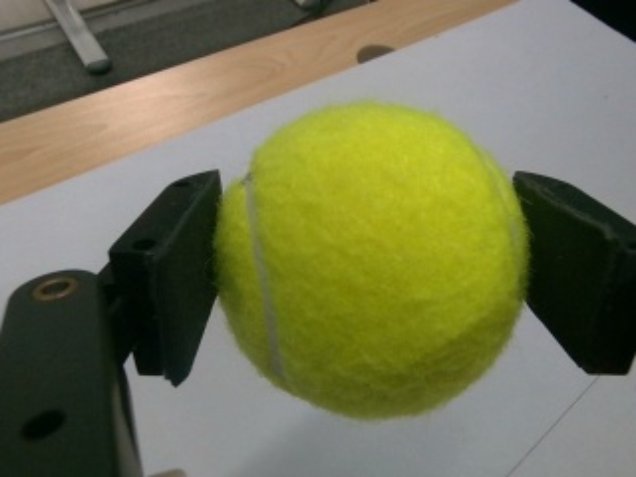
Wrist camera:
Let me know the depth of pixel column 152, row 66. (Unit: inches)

approx. 54.9 inches

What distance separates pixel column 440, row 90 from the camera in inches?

approx. 14.9 inches

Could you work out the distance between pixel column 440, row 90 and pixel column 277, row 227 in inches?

approx. 14.2 inches

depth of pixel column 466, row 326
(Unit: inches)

approx. 2.5 inches

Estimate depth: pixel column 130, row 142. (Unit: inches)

approx. 13.6 inches

